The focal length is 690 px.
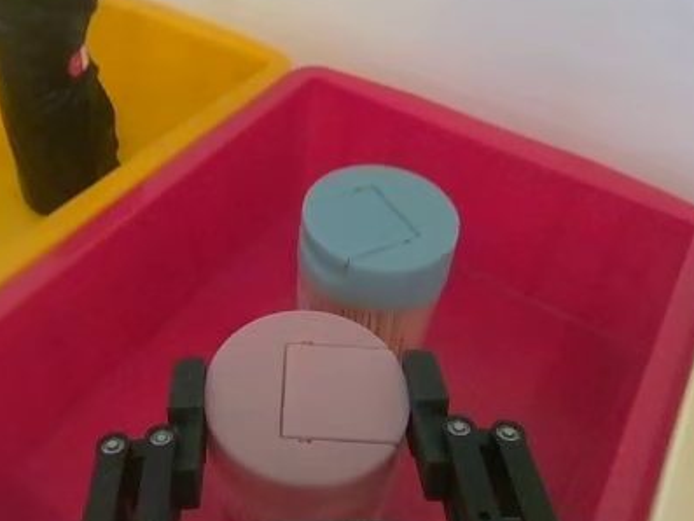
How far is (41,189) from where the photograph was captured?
307 mm

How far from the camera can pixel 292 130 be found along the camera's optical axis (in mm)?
304

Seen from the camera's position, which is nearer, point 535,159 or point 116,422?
point 116,422

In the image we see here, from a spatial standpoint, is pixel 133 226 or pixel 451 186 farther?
pixel 451 186

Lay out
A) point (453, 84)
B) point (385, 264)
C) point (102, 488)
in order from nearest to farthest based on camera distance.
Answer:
point (102, 488) → point (385, 264) → point (453, 84)

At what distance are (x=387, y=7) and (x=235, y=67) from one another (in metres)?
0.084

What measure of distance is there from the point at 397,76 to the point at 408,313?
0.179m

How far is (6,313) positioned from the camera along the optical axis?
0.194 meters

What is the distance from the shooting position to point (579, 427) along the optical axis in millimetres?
270

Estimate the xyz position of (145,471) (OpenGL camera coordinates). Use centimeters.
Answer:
(-4.2, -4.3, -14.1)

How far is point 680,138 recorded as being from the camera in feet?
1.012

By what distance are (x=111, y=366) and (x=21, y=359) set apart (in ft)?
0.162

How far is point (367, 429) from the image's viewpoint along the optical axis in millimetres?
162

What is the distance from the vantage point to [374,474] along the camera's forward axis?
0.159 metres

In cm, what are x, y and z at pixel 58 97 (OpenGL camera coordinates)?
(-12.1, 6.9, -27.6)

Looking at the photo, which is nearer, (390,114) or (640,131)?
(390,114)

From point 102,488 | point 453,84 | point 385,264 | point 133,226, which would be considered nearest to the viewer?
point 102,488

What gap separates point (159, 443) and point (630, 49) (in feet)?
0.826

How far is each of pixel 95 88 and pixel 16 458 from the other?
0.158 meters

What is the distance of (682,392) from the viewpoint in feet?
0.652

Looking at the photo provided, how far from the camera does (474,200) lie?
29.4cm

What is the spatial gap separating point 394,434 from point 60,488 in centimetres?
13.2

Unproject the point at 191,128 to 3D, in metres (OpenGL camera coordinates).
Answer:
(-0.061, 0.052, -0.265)
